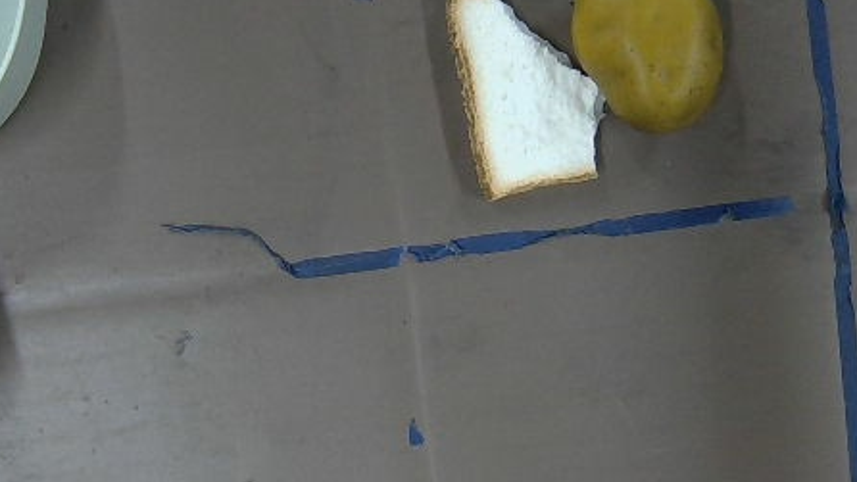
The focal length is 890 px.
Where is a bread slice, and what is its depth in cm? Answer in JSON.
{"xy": [531, 108], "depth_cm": 45.4}
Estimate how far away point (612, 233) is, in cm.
47.6
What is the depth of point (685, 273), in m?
0.48
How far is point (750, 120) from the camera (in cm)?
47.4
